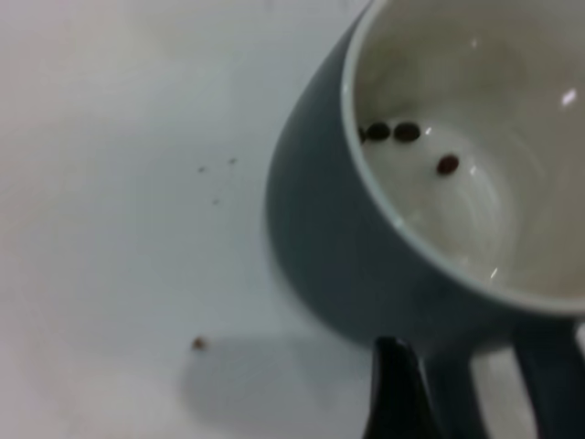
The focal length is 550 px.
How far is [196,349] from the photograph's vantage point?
0.185 m

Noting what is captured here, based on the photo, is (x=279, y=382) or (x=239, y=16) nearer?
(x=279, y=382)

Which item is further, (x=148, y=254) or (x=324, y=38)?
(x=324, y=38)

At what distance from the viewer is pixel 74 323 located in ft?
0.594

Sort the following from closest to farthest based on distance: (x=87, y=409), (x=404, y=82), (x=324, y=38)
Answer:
1. (x=87, y=409)
2. (x=404, y=82)
3. (x=324, y=38)

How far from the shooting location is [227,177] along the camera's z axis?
0.200 m

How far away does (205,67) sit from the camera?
209 millimetres

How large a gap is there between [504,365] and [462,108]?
9.5 centimetres

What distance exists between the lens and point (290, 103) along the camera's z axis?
0.211m

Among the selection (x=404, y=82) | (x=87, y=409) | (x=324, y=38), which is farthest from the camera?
(x=324, y=38)

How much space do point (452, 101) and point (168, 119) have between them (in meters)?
0.105

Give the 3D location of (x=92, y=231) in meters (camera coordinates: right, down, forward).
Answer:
(-0.066, 0.003, 0.189)

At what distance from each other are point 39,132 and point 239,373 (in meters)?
0.107

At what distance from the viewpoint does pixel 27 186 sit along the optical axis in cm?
18.9

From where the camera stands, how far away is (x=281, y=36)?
217mm

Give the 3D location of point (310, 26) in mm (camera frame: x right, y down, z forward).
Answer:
(9, -78, 220)

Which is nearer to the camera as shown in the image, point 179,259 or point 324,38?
point 179,259

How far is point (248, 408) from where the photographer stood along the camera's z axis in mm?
184

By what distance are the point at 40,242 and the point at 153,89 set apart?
0.067 m

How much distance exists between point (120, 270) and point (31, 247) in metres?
0.029

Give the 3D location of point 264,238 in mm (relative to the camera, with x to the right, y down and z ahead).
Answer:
(-8, 5, 197)

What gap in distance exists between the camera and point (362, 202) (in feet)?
0.394

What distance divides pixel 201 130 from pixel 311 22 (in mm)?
63
